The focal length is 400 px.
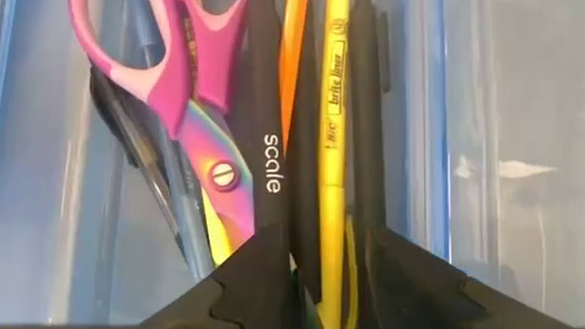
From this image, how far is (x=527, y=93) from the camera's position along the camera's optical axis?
0.14 metres

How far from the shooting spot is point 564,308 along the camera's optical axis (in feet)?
0.41

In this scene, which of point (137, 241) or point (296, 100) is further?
point (137, 241)

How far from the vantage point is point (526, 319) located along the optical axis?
60mm

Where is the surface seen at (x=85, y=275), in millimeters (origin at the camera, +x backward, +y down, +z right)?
(-152, 43, -81)

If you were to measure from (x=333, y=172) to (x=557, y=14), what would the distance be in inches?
4.06

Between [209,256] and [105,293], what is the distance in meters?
0.06

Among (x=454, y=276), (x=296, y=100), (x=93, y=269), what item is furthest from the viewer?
(x=93, y=269)

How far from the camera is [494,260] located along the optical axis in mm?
133

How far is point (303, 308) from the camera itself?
11.3 cm

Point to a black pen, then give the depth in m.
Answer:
[306, 147], 0.129 m

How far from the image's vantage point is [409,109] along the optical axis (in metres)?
0.14

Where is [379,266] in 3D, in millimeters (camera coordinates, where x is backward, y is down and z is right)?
(-92, 24, 20)

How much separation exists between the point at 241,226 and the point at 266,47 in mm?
59

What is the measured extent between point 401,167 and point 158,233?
3.76 inches

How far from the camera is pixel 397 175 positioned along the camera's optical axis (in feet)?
0.46

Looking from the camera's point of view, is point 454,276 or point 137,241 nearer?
point 454,276

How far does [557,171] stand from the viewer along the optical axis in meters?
0.14

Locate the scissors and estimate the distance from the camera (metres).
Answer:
(179, 74), 0.135 metres
